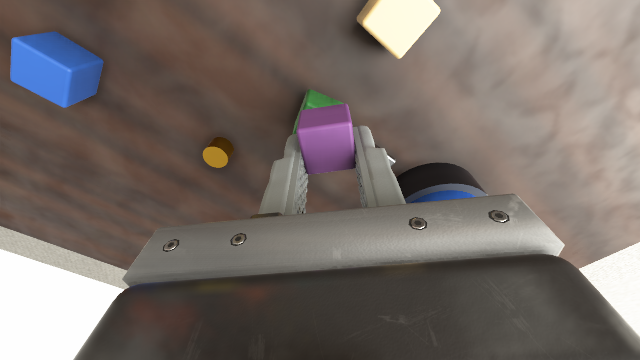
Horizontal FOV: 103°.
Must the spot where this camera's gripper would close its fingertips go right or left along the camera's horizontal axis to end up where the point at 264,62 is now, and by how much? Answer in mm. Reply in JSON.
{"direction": "left", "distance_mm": 41}

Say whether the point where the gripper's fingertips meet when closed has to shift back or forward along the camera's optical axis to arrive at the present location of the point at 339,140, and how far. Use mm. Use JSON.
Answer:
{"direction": "back", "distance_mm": 32}

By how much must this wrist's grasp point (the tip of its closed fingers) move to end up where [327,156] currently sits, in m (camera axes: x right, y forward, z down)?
(-0.002, -0.027, 0.010)

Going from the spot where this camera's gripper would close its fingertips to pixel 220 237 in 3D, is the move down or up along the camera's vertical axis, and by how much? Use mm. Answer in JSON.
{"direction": "down", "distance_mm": 39}

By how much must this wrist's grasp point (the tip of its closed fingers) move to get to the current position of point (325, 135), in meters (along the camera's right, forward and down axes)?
(-0.003, -0.034, 0.000)

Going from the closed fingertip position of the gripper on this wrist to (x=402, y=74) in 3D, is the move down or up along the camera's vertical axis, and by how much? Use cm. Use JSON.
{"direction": "up", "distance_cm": 4.6}

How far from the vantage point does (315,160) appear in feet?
0.449

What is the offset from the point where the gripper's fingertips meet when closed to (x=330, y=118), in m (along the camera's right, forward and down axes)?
(-0.001, -0.031, -0.009)

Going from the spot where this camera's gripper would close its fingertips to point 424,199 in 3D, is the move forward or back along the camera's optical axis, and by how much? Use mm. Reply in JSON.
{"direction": "forward", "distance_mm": 26}

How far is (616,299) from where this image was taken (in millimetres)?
1681

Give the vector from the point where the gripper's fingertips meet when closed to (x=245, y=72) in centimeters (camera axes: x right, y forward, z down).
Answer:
(-5.4, 0.6, -4.7)

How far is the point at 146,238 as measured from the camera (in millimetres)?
266

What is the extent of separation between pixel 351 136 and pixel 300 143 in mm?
26

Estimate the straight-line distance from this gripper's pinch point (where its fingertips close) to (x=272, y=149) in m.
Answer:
0.058

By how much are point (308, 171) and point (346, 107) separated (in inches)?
1.59

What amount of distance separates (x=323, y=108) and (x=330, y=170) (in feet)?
0.115

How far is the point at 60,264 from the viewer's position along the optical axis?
5.075 ft

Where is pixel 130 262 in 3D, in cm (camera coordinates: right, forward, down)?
(-21.2, 29.0, 9.2)

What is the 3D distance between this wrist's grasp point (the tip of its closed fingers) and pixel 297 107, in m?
0.041

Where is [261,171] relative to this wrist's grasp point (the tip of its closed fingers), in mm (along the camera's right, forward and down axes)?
(-54, 52, 15)
